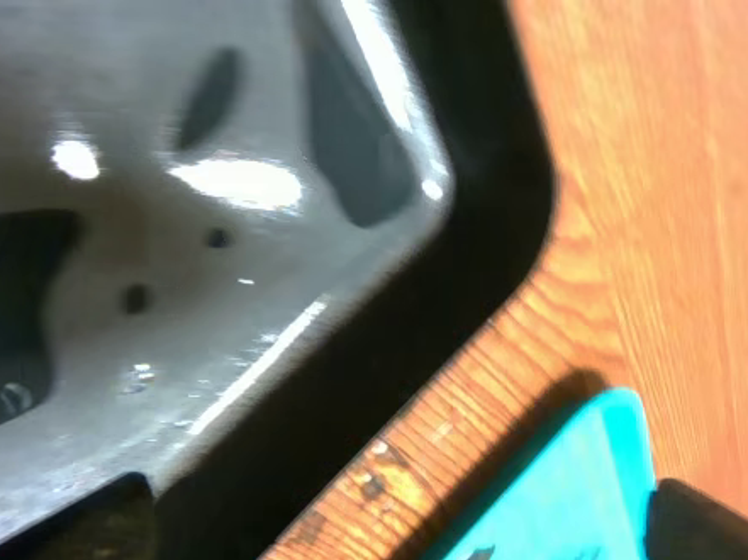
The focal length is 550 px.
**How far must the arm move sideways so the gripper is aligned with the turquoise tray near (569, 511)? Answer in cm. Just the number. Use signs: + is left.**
-9.8

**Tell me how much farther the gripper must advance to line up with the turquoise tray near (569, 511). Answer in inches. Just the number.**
6.4

